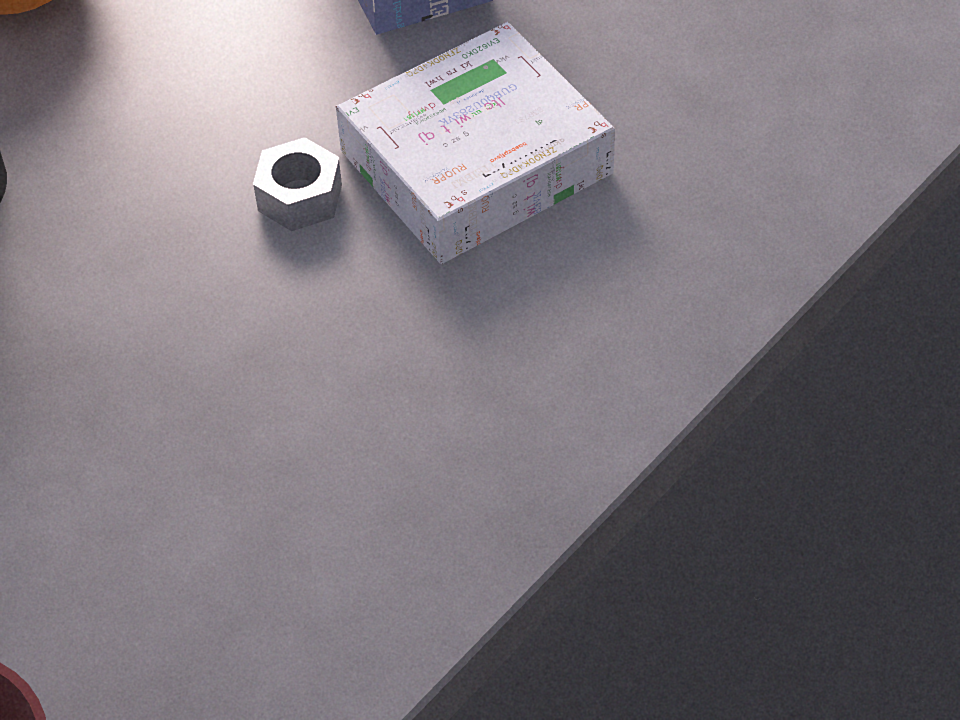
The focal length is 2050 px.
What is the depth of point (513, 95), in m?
0.846
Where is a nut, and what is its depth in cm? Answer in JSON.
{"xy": [294, 168], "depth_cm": 85.3}
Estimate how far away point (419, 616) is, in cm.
73.0
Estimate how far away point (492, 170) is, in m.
0.821
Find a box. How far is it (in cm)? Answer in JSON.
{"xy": [475, 141], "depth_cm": 83.0}
